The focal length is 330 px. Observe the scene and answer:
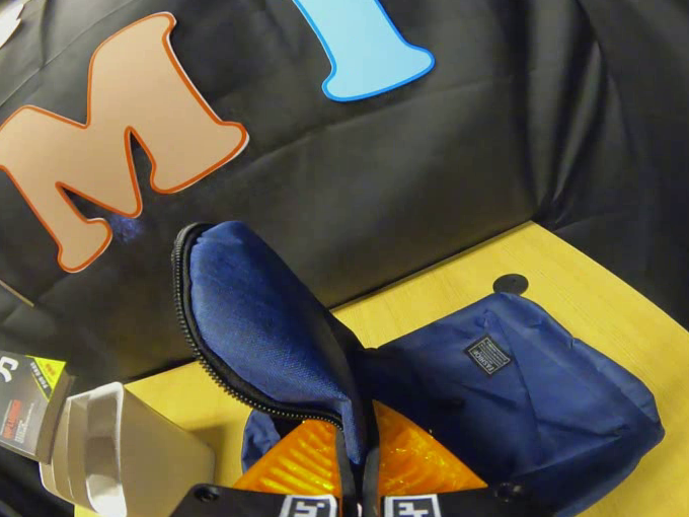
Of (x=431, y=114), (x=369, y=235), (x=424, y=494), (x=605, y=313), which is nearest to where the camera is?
(x=424, y=494)

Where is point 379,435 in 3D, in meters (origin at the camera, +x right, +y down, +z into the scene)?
(0.011, 0.070, 0.097)

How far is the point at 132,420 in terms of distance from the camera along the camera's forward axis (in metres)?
0.269

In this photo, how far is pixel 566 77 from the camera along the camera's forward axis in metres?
0.328

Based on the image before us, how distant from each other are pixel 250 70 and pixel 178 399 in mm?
632

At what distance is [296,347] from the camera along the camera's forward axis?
0.104m

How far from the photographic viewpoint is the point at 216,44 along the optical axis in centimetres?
27.9

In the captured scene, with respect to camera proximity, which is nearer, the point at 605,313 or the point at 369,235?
the point at 605,313

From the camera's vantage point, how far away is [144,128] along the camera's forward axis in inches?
12.27

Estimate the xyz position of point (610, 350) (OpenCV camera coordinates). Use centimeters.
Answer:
(27.4, 10.5, 23.8)

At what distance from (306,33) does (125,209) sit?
1.127 feet

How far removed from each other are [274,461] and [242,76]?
1.322ft

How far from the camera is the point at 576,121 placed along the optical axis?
1.199ft

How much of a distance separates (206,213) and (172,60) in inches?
9.31

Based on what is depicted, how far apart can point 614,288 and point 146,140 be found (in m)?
0.614

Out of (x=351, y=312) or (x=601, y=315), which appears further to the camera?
(x=351, y=312)

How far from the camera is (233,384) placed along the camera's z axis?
9.9 cm

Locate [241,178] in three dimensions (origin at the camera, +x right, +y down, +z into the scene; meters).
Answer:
(-0.131, -0.114, 0.385)

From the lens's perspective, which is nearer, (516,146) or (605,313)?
(605,313)

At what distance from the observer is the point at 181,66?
0.282m

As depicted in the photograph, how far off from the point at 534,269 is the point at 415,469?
1.340 feet

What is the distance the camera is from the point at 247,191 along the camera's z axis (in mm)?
396

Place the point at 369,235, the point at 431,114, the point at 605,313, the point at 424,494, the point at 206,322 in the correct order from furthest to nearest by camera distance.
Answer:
the point at 369,235 > the point at 431,114 > the point at 605,313 > the point at 206,322 > the point at 424,494
